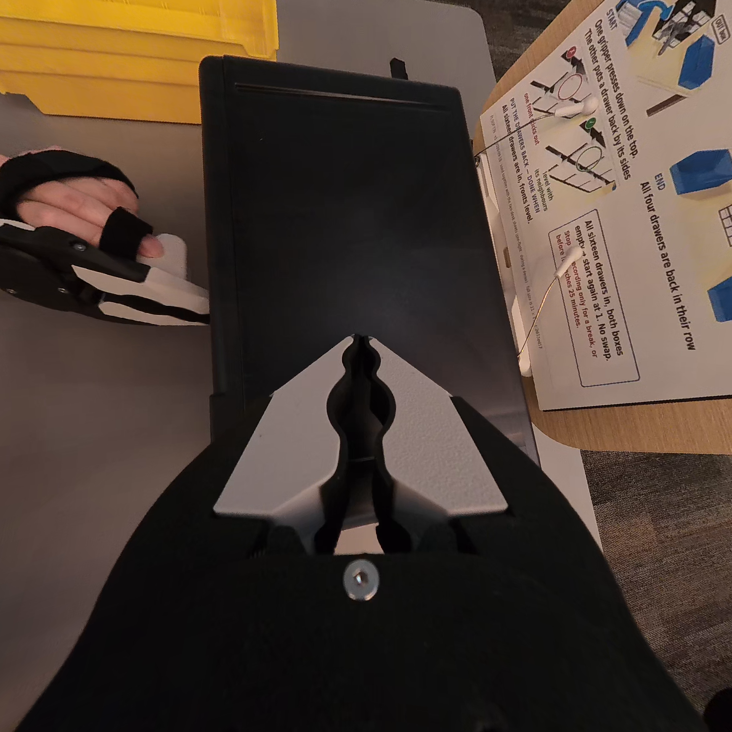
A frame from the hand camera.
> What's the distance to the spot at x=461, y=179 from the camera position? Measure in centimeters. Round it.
Close to 19 centimeters.
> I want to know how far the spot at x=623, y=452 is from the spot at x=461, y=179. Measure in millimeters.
They're about 1525 millimeters apart.
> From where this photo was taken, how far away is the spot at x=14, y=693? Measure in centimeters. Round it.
The camera is 26 centimeters from the spot at x=14, y=693.
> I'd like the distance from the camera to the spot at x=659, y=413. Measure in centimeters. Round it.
It's roughly 19 centimeters from the lens.
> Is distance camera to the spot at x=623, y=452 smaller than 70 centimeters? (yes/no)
no
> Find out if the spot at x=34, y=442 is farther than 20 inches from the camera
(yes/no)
no
